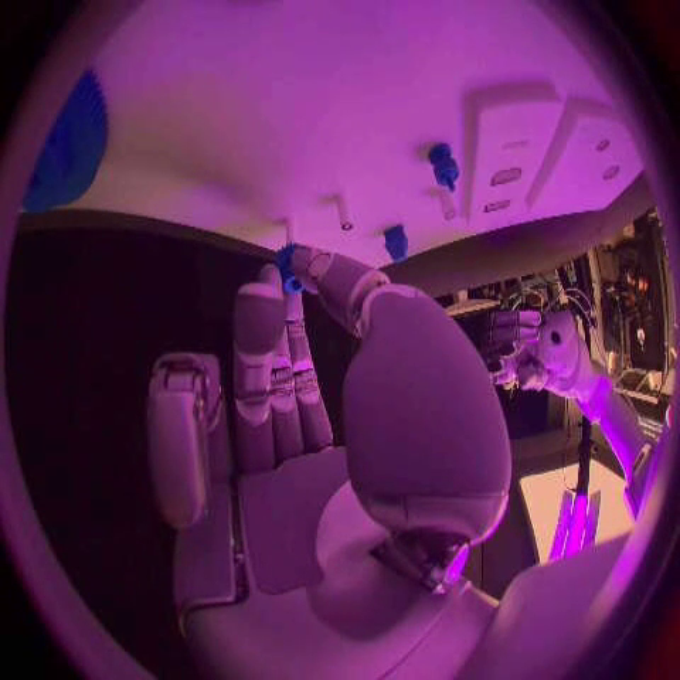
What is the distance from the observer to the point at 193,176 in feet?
0.220

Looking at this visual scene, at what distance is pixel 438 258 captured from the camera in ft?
0.793

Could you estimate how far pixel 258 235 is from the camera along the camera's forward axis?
13.5cm

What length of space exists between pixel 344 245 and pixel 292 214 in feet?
0.235

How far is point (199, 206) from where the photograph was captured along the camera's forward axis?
0.284 ft

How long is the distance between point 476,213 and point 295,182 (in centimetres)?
14.5

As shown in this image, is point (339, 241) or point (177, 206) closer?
point (177, 206)

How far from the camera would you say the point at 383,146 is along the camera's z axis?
0.253ft

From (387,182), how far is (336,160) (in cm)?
3.8

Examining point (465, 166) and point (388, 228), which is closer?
point (465, 166)

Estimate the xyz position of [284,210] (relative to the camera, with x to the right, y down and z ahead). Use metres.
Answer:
(-0.035, -0.071, 0.115)

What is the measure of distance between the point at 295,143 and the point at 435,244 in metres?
0.187

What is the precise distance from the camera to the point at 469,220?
0.439 feet

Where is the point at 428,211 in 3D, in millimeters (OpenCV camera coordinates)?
(78, -87, 135)

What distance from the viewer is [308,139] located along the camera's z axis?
69mm

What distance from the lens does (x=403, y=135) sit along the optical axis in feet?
0.230

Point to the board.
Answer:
(284, 114)

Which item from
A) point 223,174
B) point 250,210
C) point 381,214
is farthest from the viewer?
point 381,214
